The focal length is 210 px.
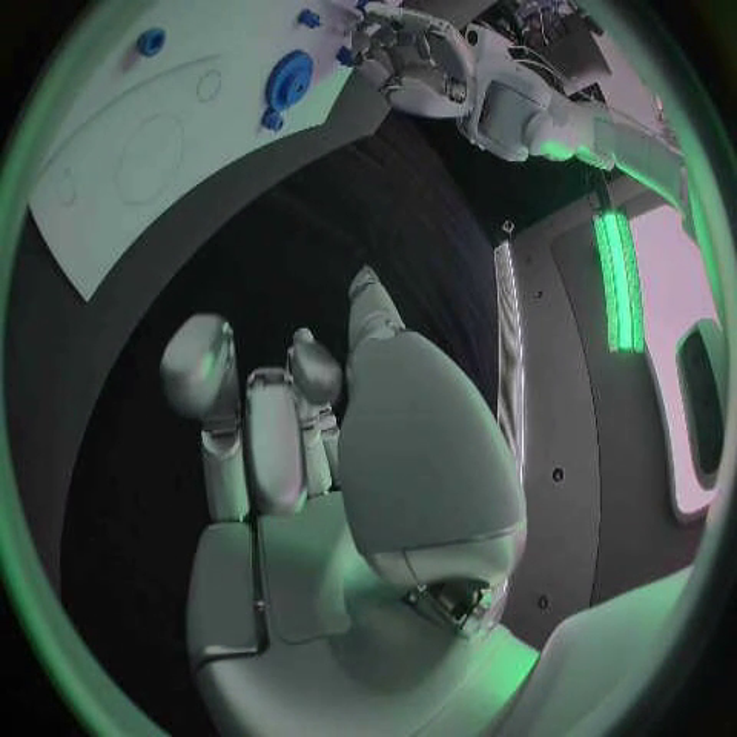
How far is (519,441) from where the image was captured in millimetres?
1216

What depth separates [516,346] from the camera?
1.517 metres
